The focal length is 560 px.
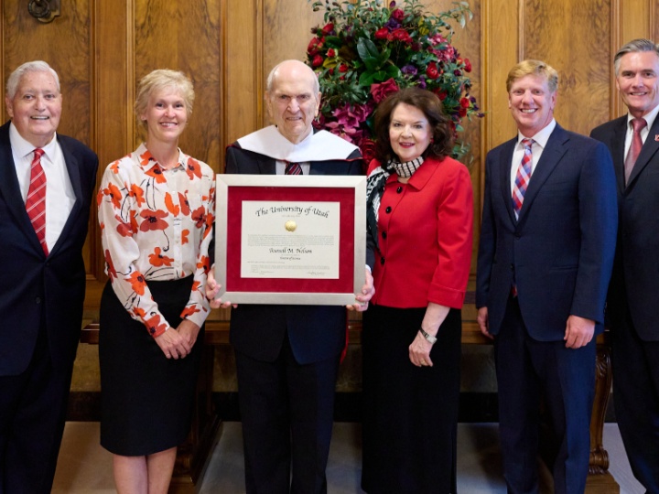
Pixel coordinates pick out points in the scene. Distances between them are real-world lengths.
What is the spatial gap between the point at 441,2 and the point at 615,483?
246 cm

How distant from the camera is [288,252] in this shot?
1692 millimetres

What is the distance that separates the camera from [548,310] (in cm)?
194

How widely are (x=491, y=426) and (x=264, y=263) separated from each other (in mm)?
2008

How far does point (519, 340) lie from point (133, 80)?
237cm

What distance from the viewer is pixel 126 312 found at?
1863mm

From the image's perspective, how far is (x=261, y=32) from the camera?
3.04 meters

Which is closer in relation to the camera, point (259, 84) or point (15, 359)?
point (15, 359)

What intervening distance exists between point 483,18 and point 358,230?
6.40 feet

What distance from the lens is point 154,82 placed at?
1827mm

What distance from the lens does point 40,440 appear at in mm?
2012

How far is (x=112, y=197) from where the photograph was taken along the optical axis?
1.79m

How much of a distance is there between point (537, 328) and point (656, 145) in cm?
83

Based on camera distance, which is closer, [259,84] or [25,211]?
[25,211]

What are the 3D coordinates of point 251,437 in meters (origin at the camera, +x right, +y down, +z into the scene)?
(-0.24, 0.60, 1.76)

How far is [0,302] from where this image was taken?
187 centimetres

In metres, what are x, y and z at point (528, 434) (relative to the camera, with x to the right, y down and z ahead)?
(0.73, 0.69, 2.06)

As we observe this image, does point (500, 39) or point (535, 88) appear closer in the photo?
point (535, 88)

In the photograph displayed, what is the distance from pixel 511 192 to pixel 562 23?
1.58m

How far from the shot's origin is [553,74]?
201cm

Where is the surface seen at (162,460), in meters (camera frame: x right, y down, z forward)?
(-0.58, 0.74, 1.95)
